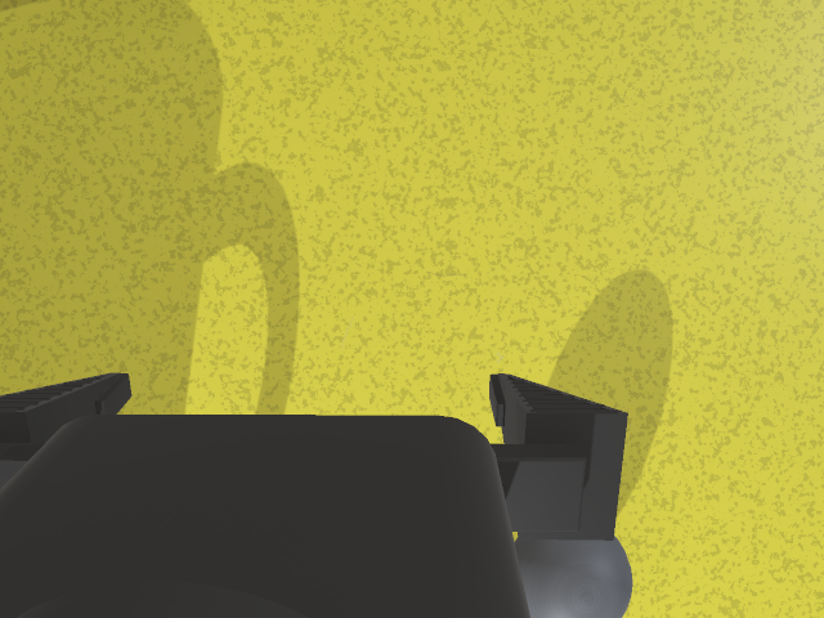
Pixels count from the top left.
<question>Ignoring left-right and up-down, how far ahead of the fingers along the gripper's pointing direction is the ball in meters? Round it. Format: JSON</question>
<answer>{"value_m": 0.04}</answer>
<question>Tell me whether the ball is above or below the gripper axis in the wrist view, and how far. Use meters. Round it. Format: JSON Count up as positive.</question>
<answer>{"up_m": -0.10}</answer>
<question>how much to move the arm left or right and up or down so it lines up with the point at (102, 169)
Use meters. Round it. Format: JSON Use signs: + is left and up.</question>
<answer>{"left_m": 0.10, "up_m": 0.04}</answer>
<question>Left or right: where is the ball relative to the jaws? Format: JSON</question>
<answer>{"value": "right"}</answer>
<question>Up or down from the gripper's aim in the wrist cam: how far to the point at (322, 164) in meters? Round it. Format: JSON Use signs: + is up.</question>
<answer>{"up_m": 0.04}</answer>
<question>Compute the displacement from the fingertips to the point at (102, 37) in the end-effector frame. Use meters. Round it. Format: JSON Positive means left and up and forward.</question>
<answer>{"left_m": 0.10, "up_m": 0.09, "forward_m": 0.15}</answer>
